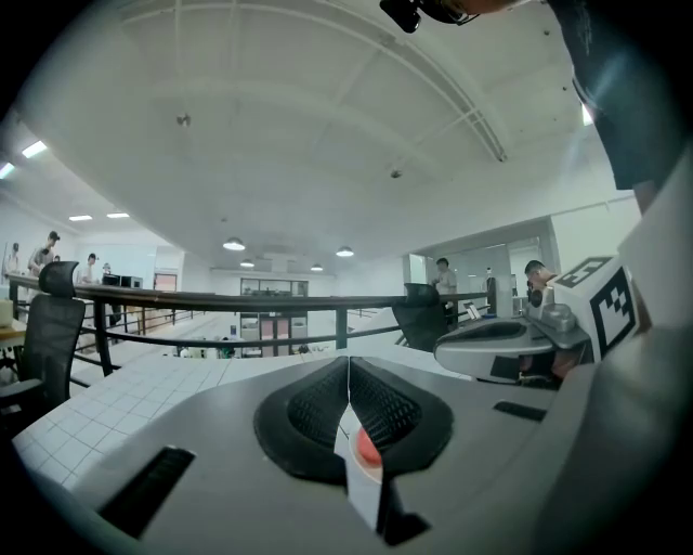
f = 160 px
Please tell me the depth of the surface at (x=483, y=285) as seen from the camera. 11.9 feet
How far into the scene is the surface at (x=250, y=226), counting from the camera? 14.8 feet
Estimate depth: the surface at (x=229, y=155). 6.9 feet
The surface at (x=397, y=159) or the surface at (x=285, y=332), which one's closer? The surface at (x=397, y=159)
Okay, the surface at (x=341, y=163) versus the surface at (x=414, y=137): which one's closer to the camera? The surface at (x=414, y=137)
